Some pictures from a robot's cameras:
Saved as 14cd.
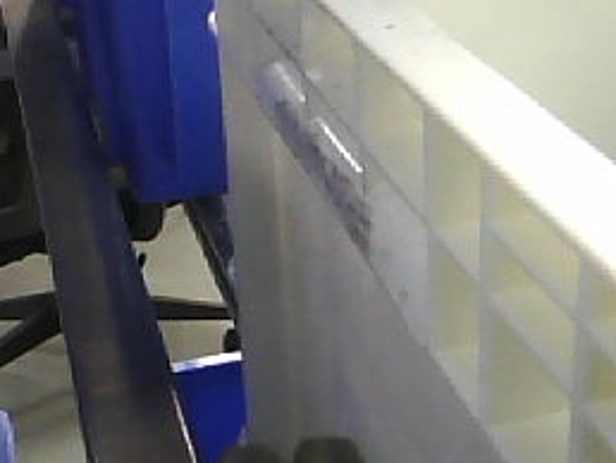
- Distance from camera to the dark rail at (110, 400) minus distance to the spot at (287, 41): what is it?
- Around 17.8 centimetres
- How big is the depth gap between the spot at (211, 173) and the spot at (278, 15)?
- Around 34.6 centimetres
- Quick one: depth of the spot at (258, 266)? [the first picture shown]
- Around 35.2 centimetres
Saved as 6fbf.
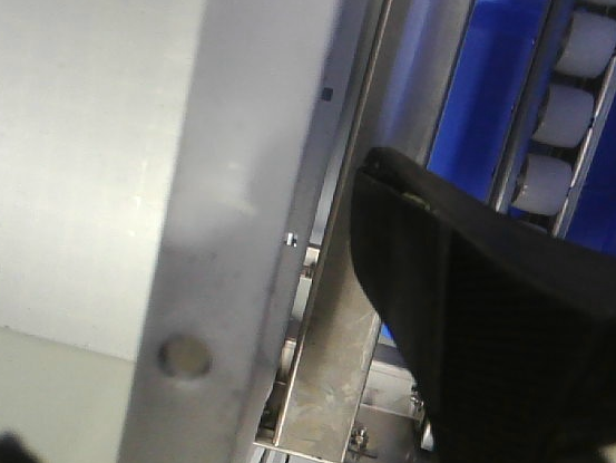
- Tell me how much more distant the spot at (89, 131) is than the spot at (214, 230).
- Around 21.2 centimetres
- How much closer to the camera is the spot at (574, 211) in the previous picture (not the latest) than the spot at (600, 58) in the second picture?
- 11.8 centimetres
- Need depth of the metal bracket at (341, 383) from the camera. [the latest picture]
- Around 26.0 centimetres
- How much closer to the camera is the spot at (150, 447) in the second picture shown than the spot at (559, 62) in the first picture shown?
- 31.7 centimetres
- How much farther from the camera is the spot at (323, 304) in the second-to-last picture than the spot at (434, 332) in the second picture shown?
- 19.6 centimetres
